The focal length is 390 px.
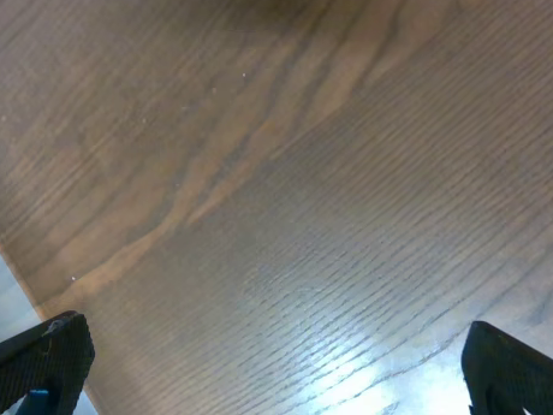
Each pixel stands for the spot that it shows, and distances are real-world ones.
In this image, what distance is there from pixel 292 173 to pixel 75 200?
167 mm

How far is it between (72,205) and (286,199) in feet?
0.54

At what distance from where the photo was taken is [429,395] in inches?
10.18

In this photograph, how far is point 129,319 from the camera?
29.5 centimetres

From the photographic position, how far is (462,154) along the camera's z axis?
237 mm

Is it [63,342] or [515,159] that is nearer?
[63,342]

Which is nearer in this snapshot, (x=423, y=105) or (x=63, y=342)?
(x=63, y=342)

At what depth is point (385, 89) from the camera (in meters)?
0.24

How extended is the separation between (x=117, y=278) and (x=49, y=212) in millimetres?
74

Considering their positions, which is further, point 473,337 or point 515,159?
point 515,159

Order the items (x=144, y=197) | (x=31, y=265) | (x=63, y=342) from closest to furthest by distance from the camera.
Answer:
(x=63, y=342) → (x=144, y=197) → (x=31, y=265)

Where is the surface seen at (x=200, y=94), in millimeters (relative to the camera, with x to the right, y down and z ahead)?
(-52, -77, 263)

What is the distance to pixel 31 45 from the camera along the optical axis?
282 mm

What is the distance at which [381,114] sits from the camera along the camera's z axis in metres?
0.24

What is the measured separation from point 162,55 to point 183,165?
0.08 metres

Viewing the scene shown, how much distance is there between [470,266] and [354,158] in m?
0.10

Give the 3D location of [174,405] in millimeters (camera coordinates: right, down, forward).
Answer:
(-78, 152, 297)

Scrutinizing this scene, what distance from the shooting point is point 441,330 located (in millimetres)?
252

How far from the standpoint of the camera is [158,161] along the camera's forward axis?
27.5 cm

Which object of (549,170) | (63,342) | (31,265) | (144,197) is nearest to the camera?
(63,342)

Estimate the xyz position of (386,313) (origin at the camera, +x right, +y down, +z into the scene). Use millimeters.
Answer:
(72, 70, 257)

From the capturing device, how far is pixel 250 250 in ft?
0.89

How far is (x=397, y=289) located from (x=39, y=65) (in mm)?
301
